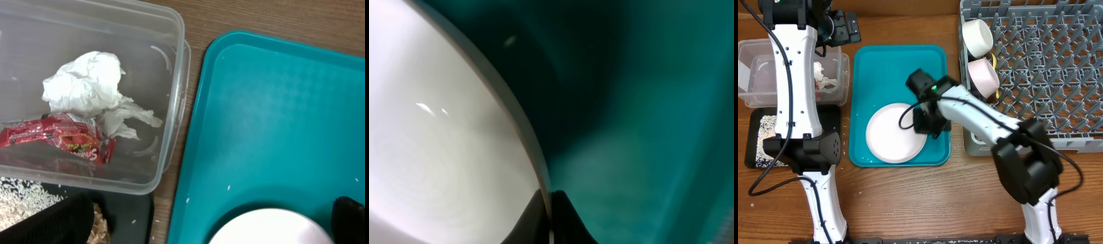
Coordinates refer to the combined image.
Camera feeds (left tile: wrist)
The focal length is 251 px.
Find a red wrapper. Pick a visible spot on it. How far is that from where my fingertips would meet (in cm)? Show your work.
Where the fingertips would meet: pixel (210, 205), depth ~ 9.5 cm
Red wrapper: pixel (55, 135), depth ~ 29.0 cm
Ahead = object depth - fingertip depth = 29.0 - 9.5 = 19.5 cm
Right of the fingertips ~ -18.3 cm
Down from the fingertips ~ -1.3 cm
Straight-line distance = sqrt(ahead**2 + right**2 + down**2) = sqrt(19.5**2 + (-18.3)**2 + (-1.3)**2) = 26.8 cm
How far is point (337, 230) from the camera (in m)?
0.091
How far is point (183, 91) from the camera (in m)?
0.340
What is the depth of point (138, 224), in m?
0.345
